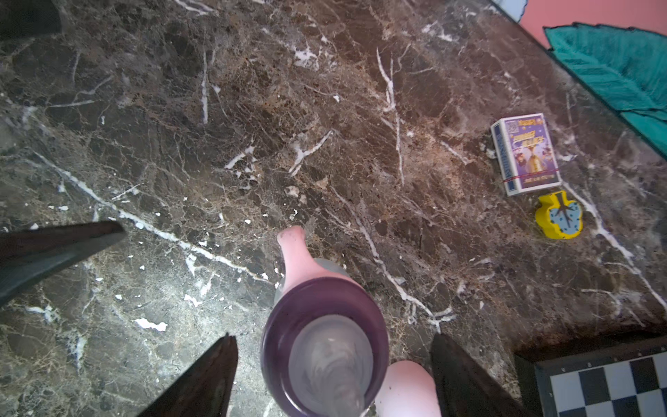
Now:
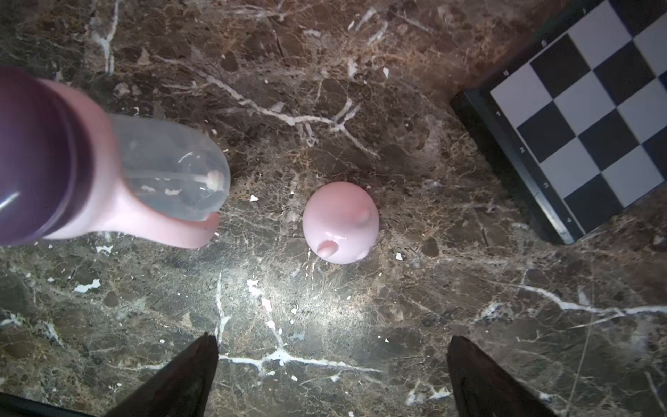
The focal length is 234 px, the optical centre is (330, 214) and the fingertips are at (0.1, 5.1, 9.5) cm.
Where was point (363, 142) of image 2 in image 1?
[447, 344]
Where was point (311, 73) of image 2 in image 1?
[433, 272]
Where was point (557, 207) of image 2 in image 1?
out of view
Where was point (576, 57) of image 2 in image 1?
[605, 386]
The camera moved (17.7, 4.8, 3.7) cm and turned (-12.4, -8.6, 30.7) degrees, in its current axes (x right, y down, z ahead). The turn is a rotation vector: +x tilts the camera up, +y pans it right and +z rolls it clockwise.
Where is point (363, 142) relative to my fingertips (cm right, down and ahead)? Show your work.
Same point in image 1: (447, 344)
Lens distortion: small
Without the rotation = (447, 344) rotated by (12.4, 8.6, -30.7) degrees = (525, 209)
Shift in x = 525 - 363 = 162 px
Pixels from centre = 525 - 330 = 195 px
Depth = (focal length · move right - pixels from centre · move ahead) / shift = (234 · 17.7 - 195 · 3.7) / 162 = (4141.8 - 721.5) / 162 = 3420.3 / 162 = 21.1 cm
Right of the camera ≈ 3.0 cm
Down from the camera ≈ -6.0 cm
Offset = (right, down, depth) - fingertips = (3.0, -6.0, 21.1) - (0.1, 5.1, 9.5) = (2.9, -11.1, 11.6) cm
Between the fingers? no
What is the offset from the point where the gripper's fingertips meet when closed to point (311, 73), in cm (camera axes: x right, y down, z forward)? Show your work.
Same point in image 1: (433, 272)
Lens distortion: small
Without the rotation = (433, 272) rotated by (12.4, 8.6, -30.7) degrees = (480, 150)
Shift in x = 480 - 311 = 169 px
Pixels from centre = 480 - 330 = 150 px
Depth = (focal length · move right - pixels from centre · move ahead) / shift = (234 · 17.7 - 150 · 3.7) / 169 = (4141.8 - 555) / 169 = 3586.8 / 169 = 21.2 cm
Right of the camera ≈ -1.7 cm
Down from the camera ≈ -11.9 cm
Offset = (right, down, depth) - fingertips = (-1.7, -11.9, 21.2) - (0.1, 5.1, 9.5) = (-1.8, -17.0, 11.7) cm
Between the fingers? no
